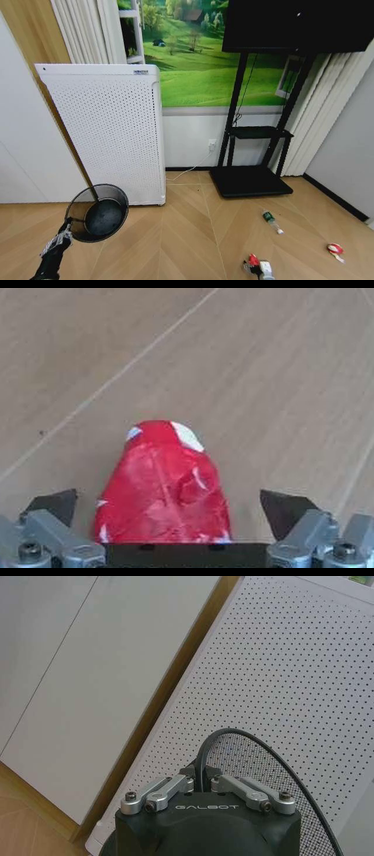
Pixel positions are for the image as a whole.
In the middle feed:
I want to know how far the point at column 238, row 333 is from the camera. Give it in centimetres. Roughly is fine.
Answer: about 32 centimetres
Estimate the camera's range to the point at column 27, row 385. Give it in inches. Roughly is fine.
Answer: about 10 inches
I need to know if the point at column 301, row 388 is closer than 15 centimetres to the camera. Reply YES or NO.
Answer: NO
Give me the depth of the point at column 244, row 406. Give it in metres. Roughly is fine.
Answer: about 0.29 metres
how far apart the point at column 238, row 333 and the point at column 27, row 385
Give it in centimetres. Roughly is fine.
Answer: about 15 centimetres
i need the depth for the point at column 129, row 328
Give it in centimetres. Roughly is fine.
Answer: about 29 centimetres
